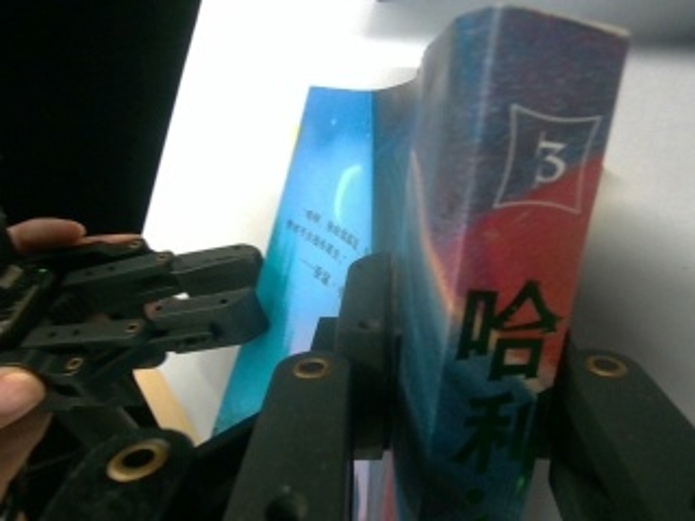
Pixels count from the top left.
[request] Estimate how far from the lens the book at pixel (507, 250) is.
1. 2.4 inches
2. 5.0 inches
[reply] 1
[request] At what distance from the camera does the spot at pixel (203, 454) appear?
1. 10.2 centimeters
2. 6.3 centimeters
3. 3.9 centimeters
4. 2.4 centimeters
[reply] 2
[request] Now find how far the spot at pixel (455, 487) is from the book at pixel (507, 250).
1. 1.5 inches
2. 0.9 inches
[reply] 1
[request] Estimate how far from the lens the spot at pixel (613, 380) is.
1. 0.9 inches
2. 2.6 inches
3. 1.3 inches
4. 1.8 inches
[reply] 2
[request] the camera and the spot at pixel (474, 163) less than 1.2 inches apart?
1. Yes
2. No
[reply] 2
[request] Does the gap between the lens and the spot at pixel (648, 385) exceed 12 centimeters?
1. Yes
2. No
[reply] 2
